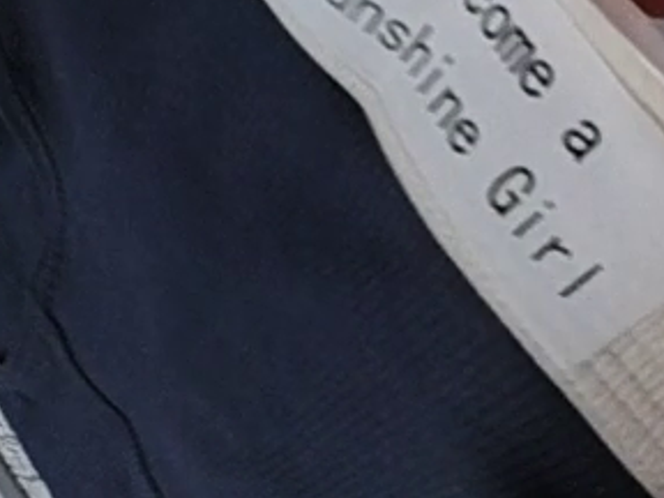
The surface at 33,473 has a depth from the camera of 28.1 centimetres.
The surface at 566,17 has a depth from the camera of 7.6 centimetres.
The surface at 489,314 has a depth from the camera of 9.8 centimetres.
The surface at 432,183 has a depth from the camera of 9.7 centimetres.
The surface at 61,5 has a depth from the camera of 15.4 centimetres.
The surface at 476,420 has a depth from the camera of 10.5 centimetres.
